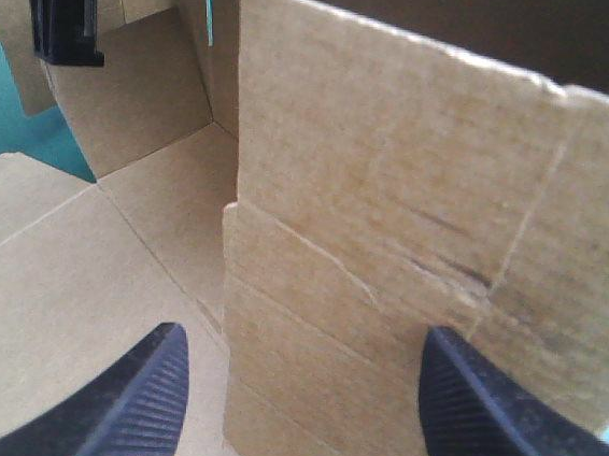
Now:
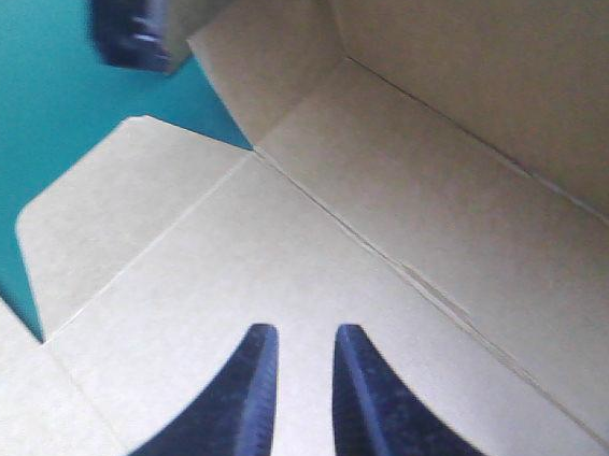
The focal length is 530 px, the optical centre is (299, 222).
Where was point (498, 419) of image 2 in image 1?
out of view
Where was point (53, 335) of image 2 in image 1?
out of view
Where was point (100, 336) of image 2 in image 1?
out of view
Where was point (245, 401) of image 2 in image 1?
on the gripper
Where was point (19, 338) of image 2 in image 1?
out of view
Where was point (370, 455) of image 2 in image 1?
on the gripper
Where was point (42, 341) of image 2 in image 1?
out of view
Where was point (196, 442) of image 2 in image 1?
on the gripper
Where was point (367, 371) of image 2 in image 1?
on the gripper
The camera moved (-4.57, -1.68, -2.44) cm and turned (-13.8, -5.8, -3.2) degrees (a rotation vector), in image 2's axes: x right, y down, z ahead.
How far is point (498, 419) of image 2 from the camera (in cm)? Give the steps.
Match in image 1: out of view, so can't triangulate
Depth: about 26.9 cm
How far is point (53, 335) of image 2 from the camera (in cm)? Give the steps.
Match in image 1: out of view, so can't triangulate
Depth: about 32.1 cm
